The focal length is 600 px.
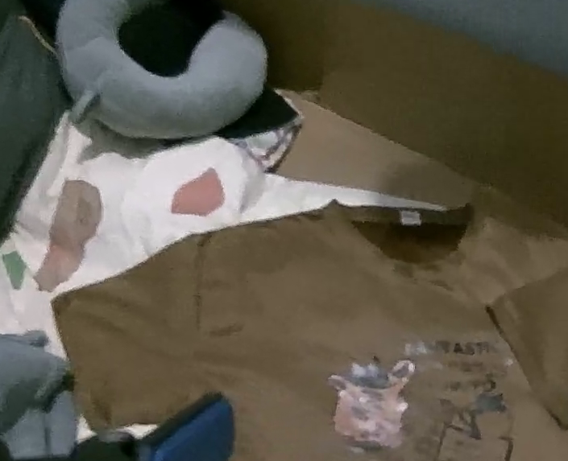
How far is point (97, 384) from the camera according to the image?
0.610 metres

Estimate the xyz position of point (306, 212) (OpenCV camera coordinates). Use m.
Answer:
(0.027, -0.021, 0.736)

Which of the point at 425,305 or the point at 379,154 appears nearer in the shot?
the point at 425,305

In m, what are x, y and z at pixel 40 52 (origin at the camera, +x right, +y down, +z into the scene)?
(-0.315, -0.221, 0.696)

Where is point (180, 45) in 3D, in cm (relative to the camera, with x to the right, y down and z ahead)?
(-14.1, -23.7, 74.9)

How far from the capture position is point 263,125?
802 mm

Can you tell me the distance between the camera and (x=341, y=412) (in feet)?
1.981

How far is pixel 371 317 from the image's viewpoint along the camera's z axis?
66.7 cm

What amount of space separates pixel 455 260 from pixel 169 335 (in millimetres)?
349

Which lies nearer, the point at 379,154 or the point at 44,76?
the point at 44,76

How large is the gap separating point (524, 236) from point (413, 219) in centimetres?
14.9

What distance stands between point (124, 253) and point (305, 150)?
0.305m

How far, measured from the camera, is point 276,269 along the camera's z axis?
2.278ft

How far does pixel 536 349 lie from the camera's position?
0.643 metres

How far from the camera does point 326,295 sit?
67.8 cm

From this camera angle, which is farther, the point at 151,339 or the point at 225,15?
the point at 225,15

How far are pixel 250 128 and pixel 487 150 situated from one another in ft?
1.051

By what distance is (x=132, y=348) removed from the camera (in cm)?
63.8

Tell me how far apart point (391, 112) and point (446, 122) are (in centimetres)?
8.5

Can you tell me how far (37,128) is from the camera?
0.696 meters

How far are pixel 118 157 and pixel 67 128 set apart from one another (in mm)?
84
